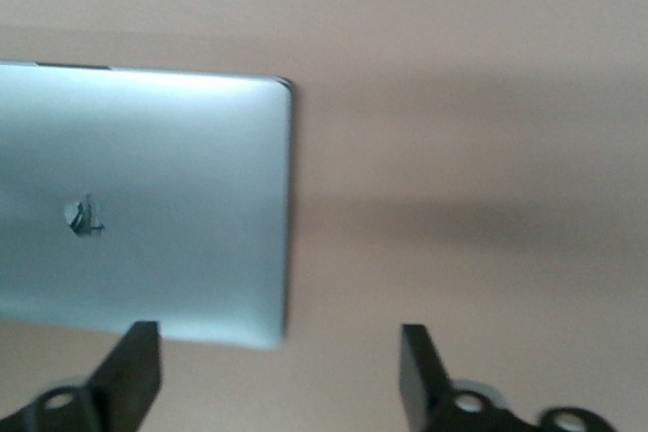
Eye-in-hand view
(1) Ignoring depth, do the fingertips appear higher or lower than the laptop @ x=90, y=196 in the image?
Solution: Lower
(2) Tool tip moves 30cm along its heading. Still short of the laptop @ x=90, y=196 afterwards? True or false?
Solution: False
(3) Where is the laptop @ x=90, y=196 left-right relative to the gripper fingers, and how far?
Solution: Left 0.154m
